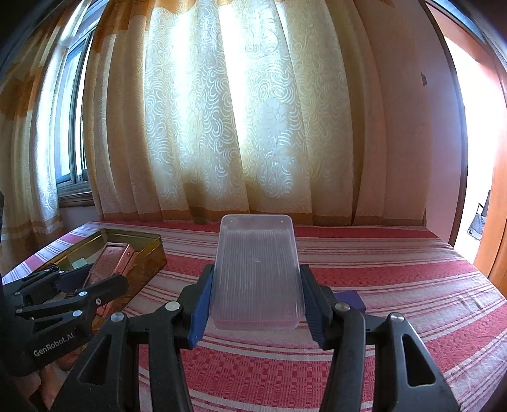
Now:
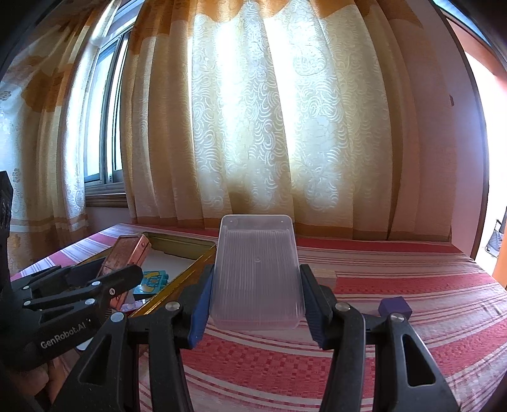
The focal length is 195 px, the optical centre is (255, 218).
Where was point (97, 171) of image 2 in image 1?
[67, 172]
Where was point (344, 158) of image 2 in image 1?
[297, 140]
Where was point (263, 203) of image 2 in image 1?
[215, 192]
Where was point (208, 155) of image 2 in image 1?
[159, 147]
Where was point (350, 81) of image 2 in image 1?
[307, 61]
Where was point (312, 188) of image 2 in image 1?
[265, 173]
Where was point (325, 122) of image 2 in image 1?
[275, 105]
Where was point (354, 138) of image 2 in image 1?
[310, 120]
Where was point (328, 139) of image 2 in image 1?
[279, 122]
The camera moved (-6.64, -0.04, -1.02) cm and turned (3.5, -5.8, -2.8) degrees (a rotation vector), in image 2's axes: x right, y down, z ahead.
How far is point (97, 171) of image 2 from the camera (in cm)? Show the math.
Match in image 1: (67, 172)
Lens distortion: too large to triangulate
Depth by eye ≈ 81.2 cm
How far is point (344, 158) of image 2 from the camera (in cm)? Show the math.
Match in image 1: (297, 140)
Lens distortion: too large to triangulate
Depth by eye ≈ 40.0 cm
